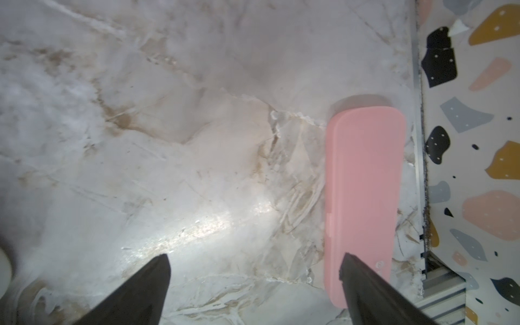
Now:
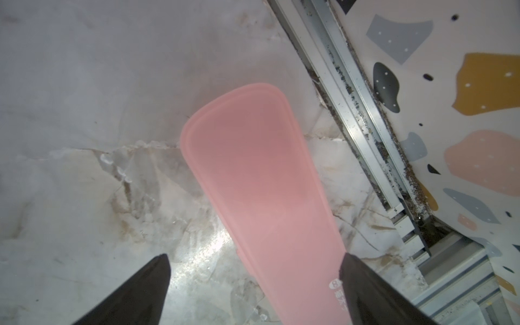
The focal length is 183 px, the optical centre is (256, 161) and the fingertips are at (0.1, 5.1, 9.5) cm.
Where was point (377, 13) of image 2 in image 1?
[456, 96]
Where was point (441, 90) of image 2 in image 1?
[480, 157]
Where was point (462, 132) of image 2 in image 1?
[484, 189]
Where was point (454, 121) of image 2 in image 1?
[481, 180]
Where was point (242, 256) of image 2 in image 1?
[332, 219]
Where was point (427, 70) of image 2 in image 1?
[476, 142]
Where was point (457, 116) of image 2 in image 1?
[485, 177]
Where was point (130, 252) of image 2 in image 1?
[250, 188]
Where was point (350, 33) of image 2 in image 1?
[426, 101]
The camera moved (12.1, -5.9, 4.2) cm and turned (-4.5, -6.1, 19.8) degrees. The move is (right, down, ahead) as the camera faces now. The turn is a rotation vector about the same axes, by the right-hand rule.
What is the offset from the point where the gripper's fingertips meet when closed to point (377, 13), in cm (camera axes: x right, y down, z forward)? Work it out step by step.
Match in image 1: (456, 96)
Lens distortion: small
With the camera's turn undone = (456, 96) rotated by (4.5, 6.1, -19.8) degrees = (471, -11)
Parallax in x = 471 − 377 = 94 px
Pixels from centre = 471 − 256 = 215 px
Depth = (focal length × move right − pixels from centre × move ahead) / parallax = (183 × 12.1 − 215 × 4.2) / 94 = (2214.3 − 903) / 94 = 1311.3 / 94 = 13.9 cm
Right of the camera ≈ 9.2 cm
Down from the camera ≈ -10.6 cm
Offset = (right, down, depth) − fingertips = (9.2, -10.6, 13.9) − (0.1, 5.1, 9.5) = (9.1, -15.7, 4.4) cm
Would the fingertips close on that exact spot? no
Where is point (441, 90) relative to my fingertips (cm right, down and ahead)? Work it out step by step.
Match in image 1: (480, 157)
Lens distortion: small
With the camera's turn undone = (480, 157) rotated by (4.5, 6.1, -19.8) degrees = (522, 48)
Parallax in x = 522 − 441 = 81 px
Pixels from centre = 522 − 256 = 266 px
Depth = (focal length × move right − pixels from centre × move ahead) / parallax = (183 × 12.1 − 266 × 4.2) / 81 = (2214.3 − 1117.2) / 81 = 1097.1 / 81 = 13.5 cm
Right of the camera ≈ 13.7 cm
Down from the camera ≈ -4.9 cm
Offset = (right, down, depth) − fingertips = (13.7, -4.9, 13.5) − (0.1, 5.1, 9.5) = (13.6, -10.0, 4.0) cm
Would the fingertips close on that exact spot? no
